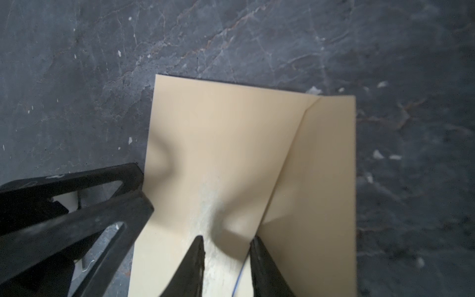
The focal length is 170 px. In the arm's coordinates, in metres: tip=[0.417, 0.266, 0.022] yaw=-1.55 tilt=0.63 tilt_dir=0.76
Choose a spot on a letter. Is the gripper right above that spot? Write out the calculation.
Letter: pixel (239, 278)
Where the gripper would land: (232, 234)
Error right in the image ≈ 0.000 m
Error up in the image ≈ -0.031 m
Image right, in the arm's axes = (cos(yaw), sin(yaw)) = (cos(-1.55), sin(-1.55)) = (0.021, -1.000)
Image up, in the arm's axes = (-sin(yaw), cos(yaw)) = (1.000, 0.021)
Move = error right * image right + error up * image up = 0.000 * (0.021, -1.000) + (-0.031) * (1.000, 0.021) = (-0.031, -0.001) m
New position = tip + move = (0.417, 0.266) + (-0.031, -0.001) = (0.386, 0.265) m
Distance to move = sqrt((-0.031)^2 + (-0.001)^2) = 0.031 m
Lined up (within 0.02 m)? 0.031 >= 0.02, so no
